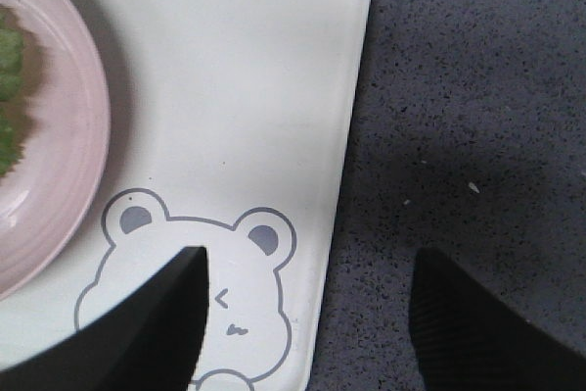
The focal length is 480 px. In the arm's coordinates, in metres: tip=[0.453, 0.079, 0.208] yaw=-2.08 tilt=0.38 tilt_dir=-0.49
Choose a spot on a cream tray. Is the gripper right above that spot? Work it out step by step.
Cream tray: at (246, 89)
Going straight down, the gripper lands at: (309, 218)
Error right in the picture ≈ -0.037 m
Error up in the picture ≈ 0.070 m
Picture right, in the arm's axes = (cos(yaw), sin(yaw)) = (cos(-2.08), sin(-2.08)) = (-0.487, -0.873)
Picture up, in the arm's axes = (-sin(yaw), cos(yaw)) = (0.873, -0.487)
Move = error right · picture right + error up · picture up = -0.037 · (-0.487, -0.873) + 0.070 · (0.873, -0.487) = (0.079, -0.002) m
Goal = tip + move = (0.453, 0.079) + (0.079, -0.002) = (0.532, 0.077) m
Distance to move = √(0.079² + (-0.002)²) = 0.079 m
Lined up (within 0.02 m)? 0.079 ≥ 0.02, so no
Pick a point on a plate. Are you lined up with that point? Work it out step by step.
Plate: at (59, 138)
Going straight down, the gripper lands at: (309, 218)
Error right in the picture ≈ -0.134 m
Error up in the picture ≈ 0.041 m
Picture right, in the arm's axes = (cos(yaw), sin(yaw)) = (cos(-2.08), sin(-2.08)) = (-0.487, -0.873)
Picture up, in the arm's axes = (-sin(yaw), cos(yaw)) = (0.873, -0.487)
Move = error right · picture right + error up · picture up = -0.134 · (-0.487, -0.873) + 0.041 · (0.873, -0.487) = (0.101, 0.097) m
Goal = tip + move = (0.453, 0.079) + (0.101, 0.097) = (0.554, 0.176) m
Distance to move = √(0.101² + 0.097²) = 0.140 m
Lined up (within 0.02 m)? 0.140 ≥ 0.02, so no
